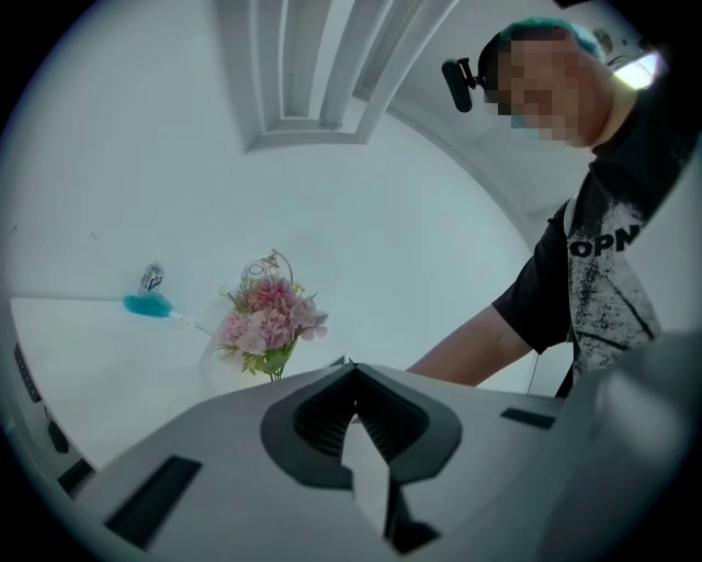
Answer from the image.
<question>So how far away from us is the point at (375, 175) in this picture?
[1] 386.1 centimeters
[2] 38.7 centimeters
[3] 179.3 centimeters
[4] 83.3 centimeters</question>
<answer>4</answer>
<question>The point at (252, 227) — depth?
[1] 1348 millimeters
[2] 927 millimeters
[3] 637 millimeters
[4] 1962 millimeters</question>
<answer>3</answer>
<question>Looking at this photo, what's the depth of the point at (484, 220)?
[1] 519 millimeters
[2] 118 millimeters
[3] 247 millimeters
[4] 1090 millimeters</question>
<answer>4</answer>
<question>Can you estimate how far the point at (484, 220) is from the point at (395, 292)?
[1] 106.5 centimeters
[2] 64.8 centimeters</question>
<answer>1</answer>
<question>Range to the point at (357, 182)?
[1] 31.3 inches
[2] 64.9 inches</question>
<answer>1</answer>
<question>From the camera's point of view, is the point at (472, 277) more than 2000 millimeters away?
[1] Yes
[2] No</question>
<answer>2</answer>
